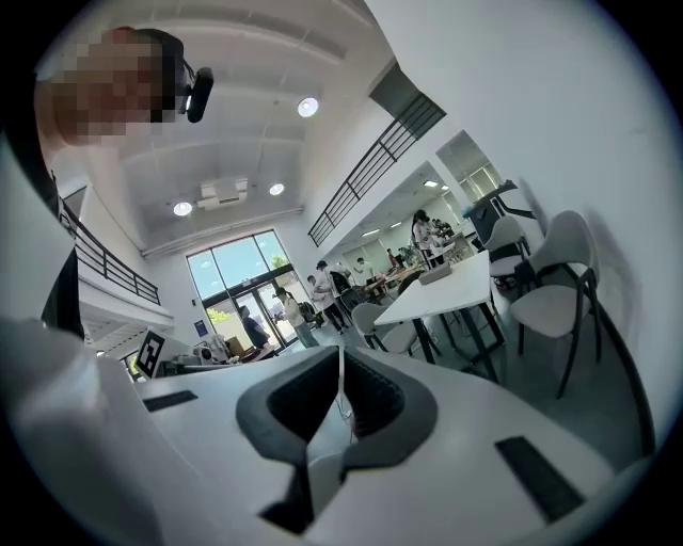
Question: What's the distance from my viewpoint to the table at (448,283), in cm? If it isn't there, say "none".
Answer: 86 cm

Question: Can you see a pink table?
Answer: Nope

